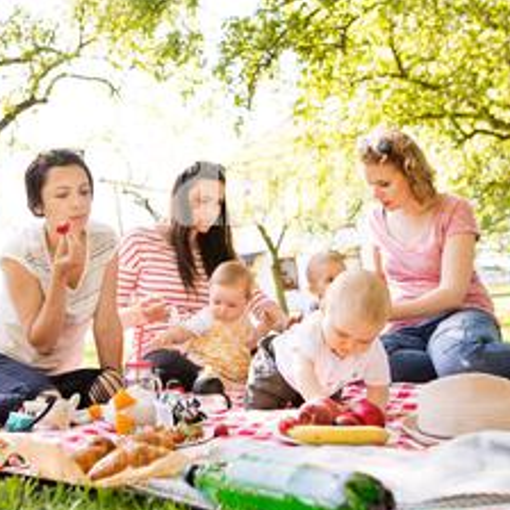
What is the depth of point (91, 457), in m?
1.29
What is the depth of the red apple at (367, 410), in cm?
150.3
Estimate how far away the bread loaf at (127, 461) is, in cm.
124.9
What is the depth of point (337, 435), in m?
1.39
